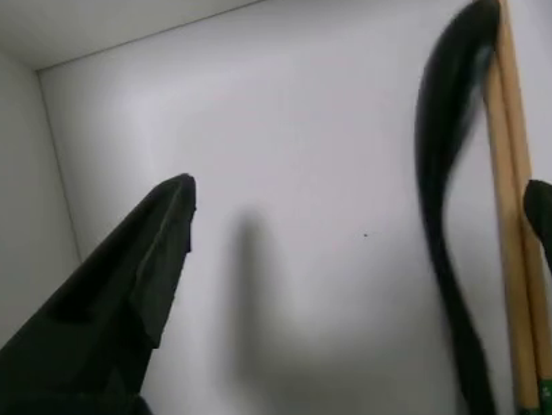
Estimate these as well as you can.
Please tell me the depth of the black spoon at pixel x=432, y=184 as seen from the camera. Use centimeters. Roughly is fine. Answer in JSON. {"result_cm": 16}
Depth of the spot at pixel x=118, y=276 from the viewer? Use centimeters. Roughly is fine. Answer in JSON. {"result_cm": 9}
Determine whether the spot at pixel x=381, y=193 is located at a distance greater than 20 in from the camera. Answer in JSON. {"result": false}
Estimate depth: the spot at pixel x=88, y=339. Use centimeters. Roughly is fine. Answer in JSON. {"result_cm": 8}
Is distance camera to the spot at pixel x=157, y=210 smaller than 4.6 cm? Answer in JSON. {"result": false}
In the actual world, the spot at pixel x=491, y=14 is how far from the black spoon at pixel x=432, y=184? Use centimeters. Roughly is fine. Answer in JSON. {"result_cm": 6}
